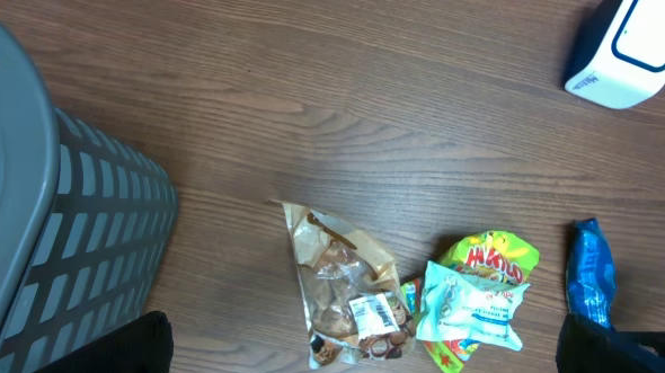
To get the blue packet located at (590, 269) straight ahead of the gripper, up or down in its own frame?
down
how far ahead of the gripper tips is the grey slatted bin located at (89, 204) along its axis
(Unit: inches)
~4.4 inches
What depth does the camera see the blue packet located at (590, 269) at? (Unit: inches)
~16.7 inches
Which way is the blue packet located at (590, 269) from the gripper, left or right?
right
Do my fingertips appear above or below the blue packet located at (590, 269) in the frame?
below
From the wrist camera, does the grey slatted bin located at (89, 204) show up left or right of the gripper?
left
